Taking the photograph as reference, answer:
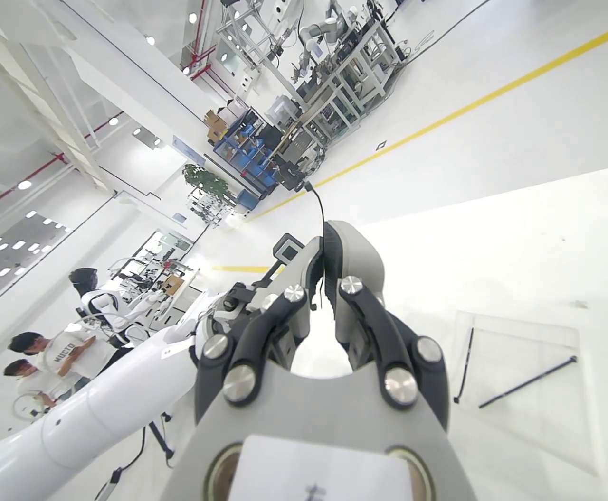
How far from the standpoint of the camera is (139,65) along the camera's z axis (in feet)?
12.868

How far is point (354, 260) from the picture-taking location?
94mm

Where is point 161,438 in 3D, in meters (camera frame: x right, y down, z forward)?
(-1.301, 1.652, 1.704)

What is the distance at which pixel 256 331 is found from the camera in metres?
0.071

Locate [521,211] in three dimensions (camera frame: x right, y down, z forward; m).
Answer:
(0.285, -0.032, 0.302)

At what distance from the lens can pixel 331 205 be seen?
2.528m

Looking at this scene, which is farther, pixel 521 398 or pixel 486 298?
pixel 486 298

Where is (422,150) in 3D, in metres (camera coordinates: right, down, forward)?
(0.869, -0.733, 1.836)

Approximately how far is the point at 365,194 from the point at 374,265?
2.064m

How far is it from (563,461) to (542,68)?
2176 mm

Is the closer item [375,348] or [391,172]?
[375,348]

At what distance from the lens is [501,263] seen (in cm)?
28.0

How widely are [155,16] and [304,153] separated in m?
4.218

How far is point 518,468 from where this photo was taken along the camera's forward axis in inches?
6.95

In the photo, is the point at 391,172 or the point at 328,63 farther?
the point at 328,63

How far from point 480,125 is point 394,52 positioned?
9.380ft

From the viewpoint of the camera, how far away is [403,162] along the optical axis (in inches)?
76.48

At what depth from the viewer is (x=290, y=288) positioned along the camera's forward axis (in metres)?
0.086

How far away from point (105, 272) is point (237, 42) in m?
5.565

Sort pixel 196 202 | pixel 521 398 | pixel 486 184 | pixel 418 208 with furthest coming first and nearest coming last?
1. pixel 196 202
2. pixel 418 208
3. pixel 486 184
4. pixel 521 398

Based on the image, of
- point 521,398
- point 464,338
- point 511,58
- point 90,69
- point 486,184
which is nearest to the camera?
point 521,398

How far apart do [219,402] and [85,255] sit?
7133 mm

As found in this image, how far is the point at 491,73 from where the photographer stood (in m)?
1.749
